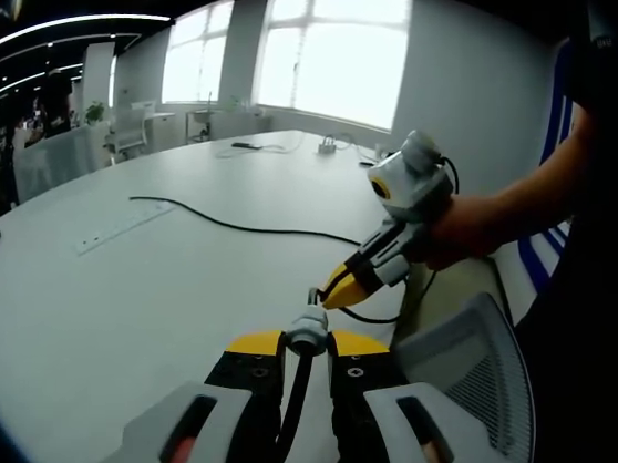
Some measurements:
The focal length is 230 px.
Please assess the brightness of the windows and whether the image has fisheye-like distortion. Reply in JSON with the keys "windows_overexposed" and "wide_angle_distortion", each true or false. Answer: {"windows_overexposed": true, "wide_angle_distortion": true}
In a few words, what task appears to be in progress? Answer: Threading a cable through a fitting.
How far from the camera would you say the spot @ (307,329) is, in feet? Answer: It's 0.4 feet away.
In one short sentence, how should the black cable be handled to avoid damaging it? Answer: Grip it gently and avoid bending it sharply or pulling it hard.
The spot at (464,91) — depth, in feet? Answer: Somewhere near 5.3 feet.
